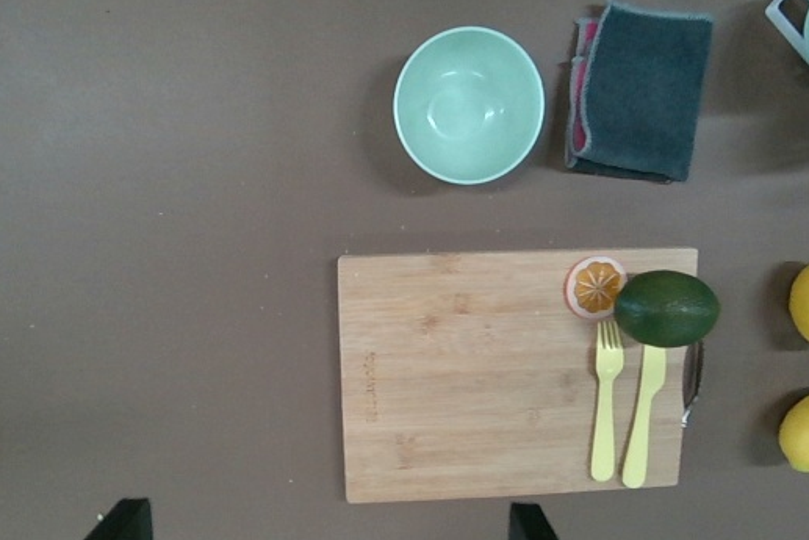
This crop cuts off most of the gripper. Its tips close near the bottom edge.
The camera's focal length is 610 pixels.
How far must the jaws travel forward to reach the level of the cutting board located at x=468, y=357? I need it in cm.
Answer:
about 39.0 cm
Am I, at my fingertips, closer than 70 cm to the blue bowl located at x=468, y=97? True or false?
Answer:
true
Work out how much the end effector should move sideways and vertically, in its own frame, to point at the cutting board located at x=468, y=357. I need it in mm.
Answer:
right 99 mm; down 41 mm
